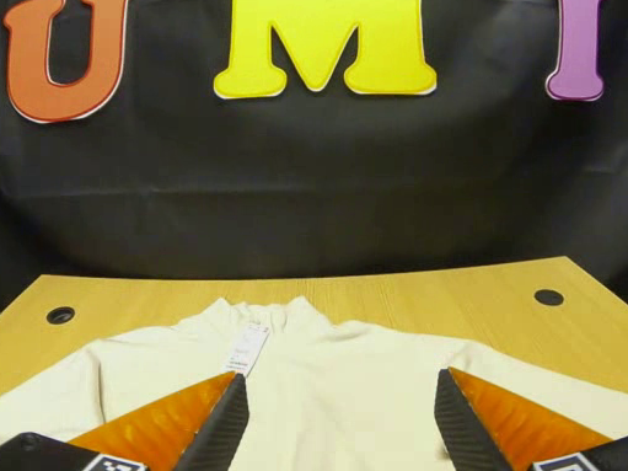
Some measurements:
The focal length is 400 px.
Operator: How far is the wooden table at pixel (430, 296) away from point (477, 267) in cm?
Robot: approximately 14.6 centimeters
Operator: What's the length of the vector from point (307, 431) to the cream long-sleeved garment at pixel (332, 463) in cm?
Robot: approximately 4.7 centimeters
Operator: Depth-wise, the cream long-sleeved garment at pixel (332, 463) or the wooden table at pixel (430, 296): which comes first?
Robot: the cream long-sleeved garment
Operator: Please report the distance between the lens and point (307, 431). In cm, please.
Robot: approximately 33.3 centimeters
Operator: How far do you reckon point (624, 49) is from point (556, 374) in cm?
Robot: approximately 68.3 centimeters
Operator: Say the depth of point (477, 267). In cm, please.
Robot: approximately 67.2 centimeters
